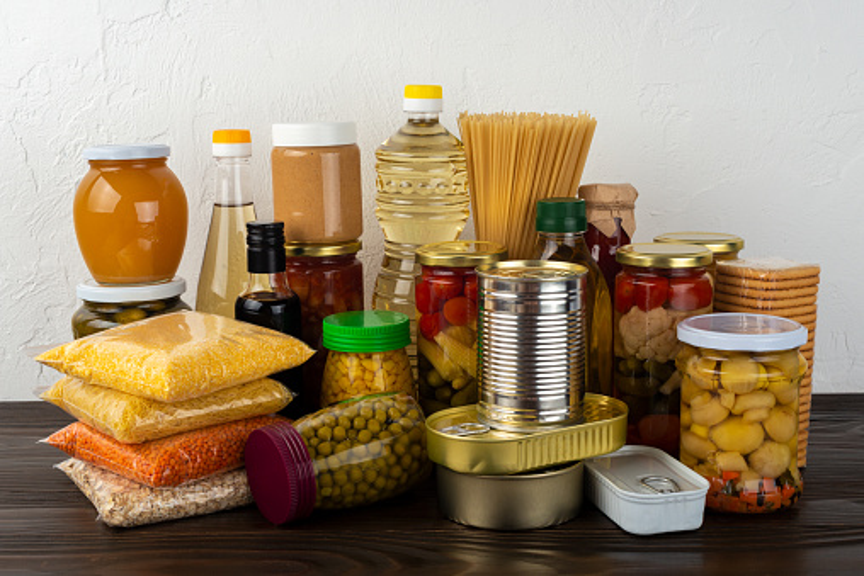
Prompt: From where the camera stands, is the glass jar at (653, 333) or the surface at (55, 119) closer?
Response: glass jar at (653, 333)

Prompt: Looking at this photo, what's the depth of the bag of red lentil at (164, 451), in metres?
Response: 0.979

Prompt: Let me know the depth of the surface at (293, 488). Measure in metres.
Response: 0.949

Prompt: Less than 2 m from the camera: is that where the surface at (626, 0) is? (yes/no)
Response: yes

Prompt: i need the depth for the surface at (606, 425)
Measure in metres.
Response: 0.957

